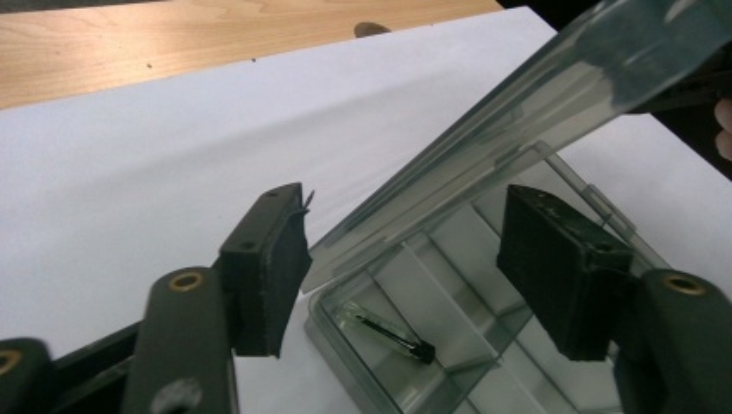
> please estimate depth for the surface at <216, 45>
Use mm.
291
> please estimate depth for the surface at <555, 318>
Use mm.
80
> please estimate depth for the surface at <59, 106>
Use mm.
198
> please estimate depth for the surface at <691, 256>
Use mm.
311
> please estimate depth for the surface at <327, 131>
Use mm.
252
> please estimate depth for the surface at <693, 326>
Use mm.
55
